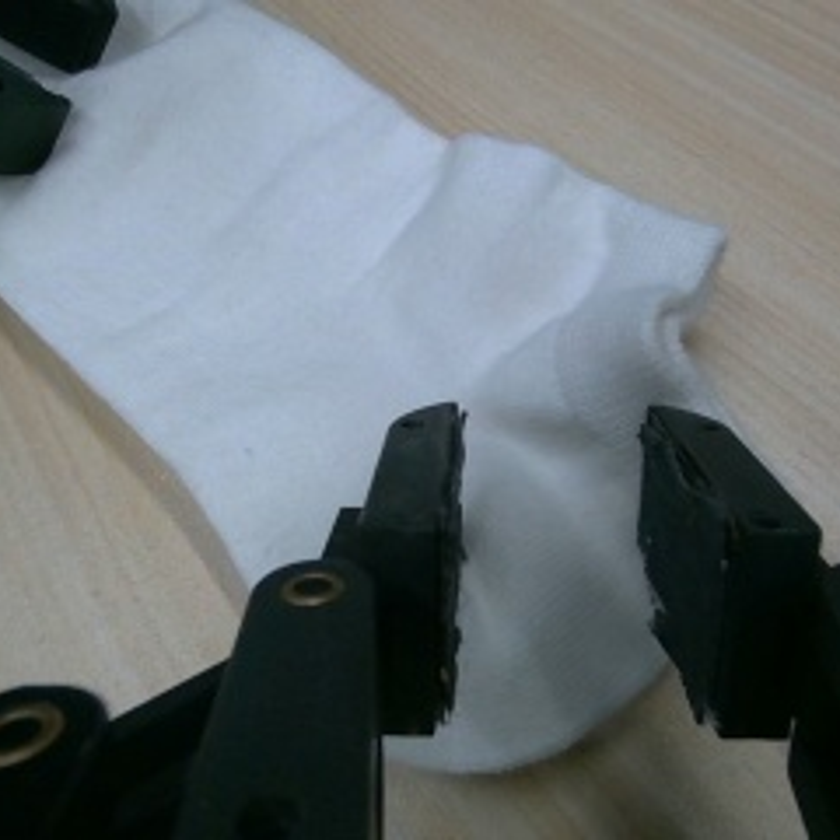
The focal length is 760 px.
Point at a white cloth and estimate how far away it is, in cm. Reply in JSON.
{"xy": [299, 271], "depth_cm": 13.6}
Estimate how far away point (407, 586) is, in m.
0.071
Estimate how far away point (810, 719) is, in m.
0.068
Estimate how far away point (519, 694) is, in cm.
8.9
